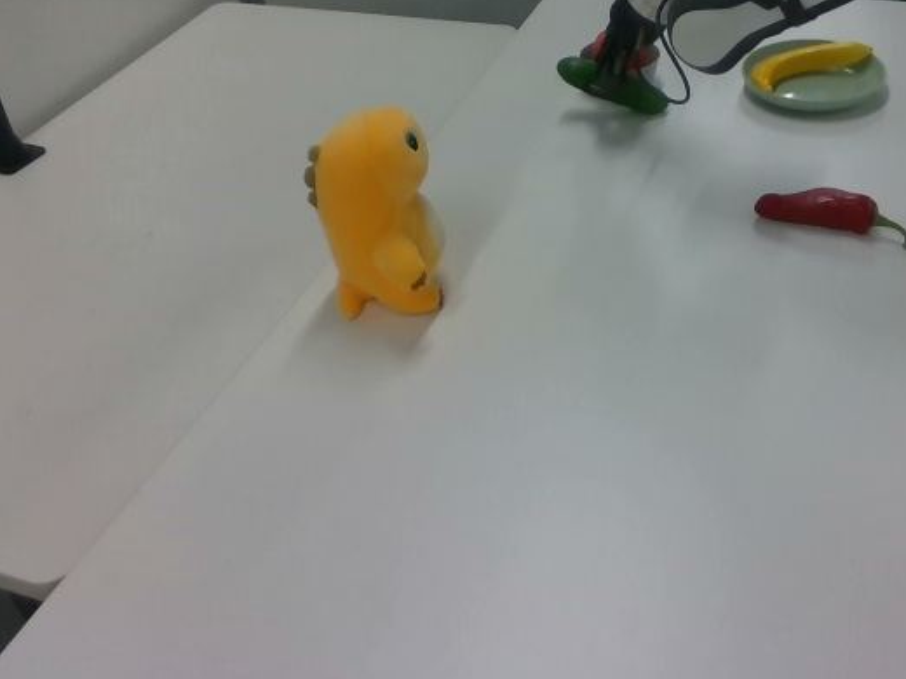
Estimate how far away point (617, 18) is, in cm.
135.0
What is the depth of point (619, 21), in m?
1.349
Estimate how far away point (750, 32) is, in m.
1.141
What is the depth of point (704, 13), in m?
1.154
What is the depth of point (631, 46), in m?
1.366
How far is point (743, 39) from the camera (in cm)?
115.0
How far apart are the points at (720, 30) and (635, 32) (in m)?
0.208
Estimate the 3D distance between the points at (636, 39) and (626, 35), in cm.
1.4
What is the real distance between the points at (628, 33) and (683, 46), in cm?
17.8
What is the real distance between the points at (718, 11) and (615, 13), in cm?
22.8
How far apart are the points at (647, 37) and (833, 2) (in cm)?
31.3
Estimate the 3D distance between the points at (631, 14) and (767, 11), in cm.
24.6
